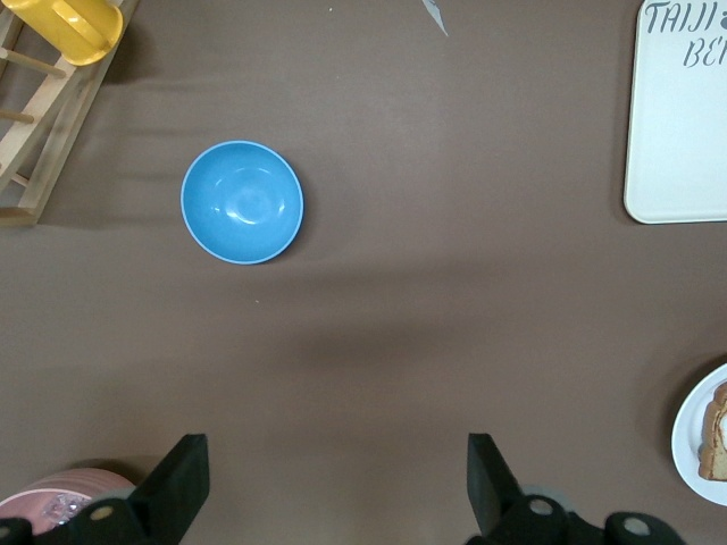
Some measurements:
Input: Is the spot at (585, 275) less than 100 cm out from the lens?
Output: Yes
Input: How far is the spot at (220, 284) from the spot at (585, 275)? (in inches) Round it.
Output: 18 in
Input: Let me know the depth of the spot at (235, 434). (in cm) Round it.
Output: 59 cm
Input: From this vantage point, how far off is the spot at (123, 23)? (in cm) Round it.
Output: 44 cm
